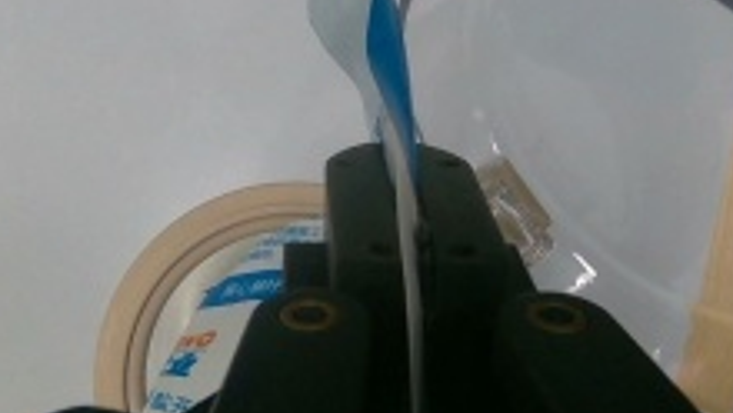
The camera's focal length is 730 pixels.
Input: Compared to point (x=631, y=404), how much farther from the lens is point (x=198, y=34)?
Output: 173 mm
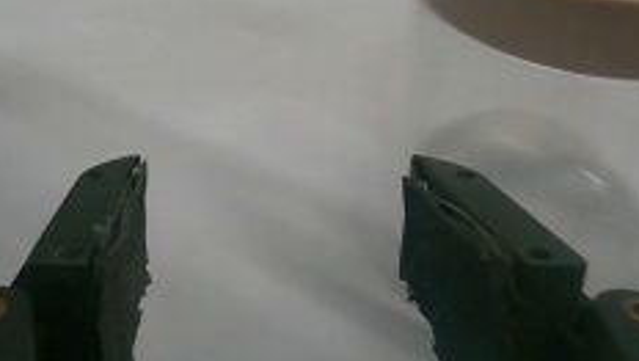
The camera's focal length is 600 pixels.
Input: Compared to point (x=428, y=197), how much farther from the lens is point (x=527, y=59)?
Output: 29 mm
